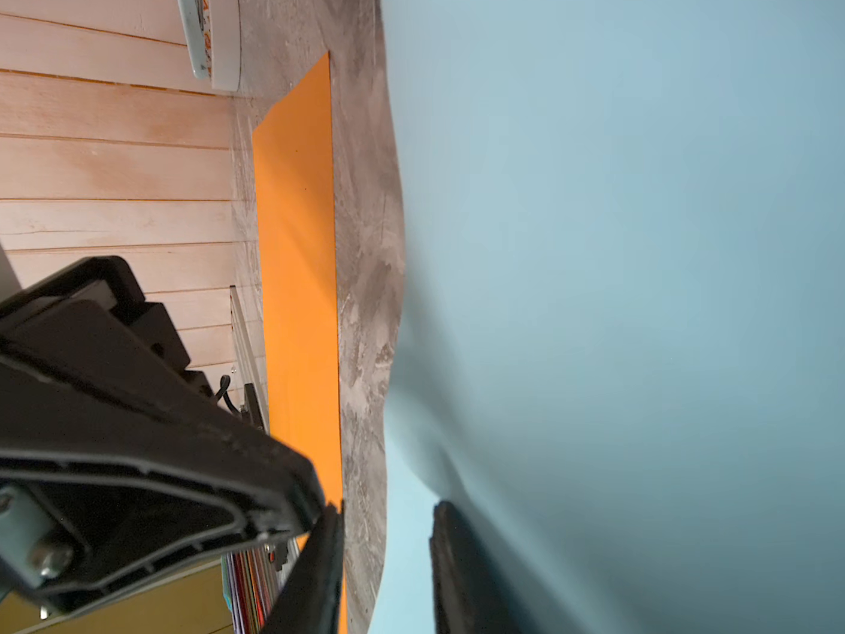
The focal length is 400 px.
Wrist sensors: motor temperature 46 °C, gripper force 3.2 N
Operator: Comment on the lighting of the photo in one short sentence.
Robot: The scene is bright enough to see clearly, with soft shadows on the light blue surface.
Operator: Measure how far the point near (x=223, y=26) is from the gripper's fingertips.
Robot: I estimate 15.7 inches.
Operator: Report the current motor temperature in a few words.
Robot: 46 °C
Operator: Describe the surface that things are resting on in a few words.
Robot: Grey, mottled, stone-look tabletop
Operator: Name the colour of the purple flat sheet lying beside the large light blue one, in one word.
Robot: Orange
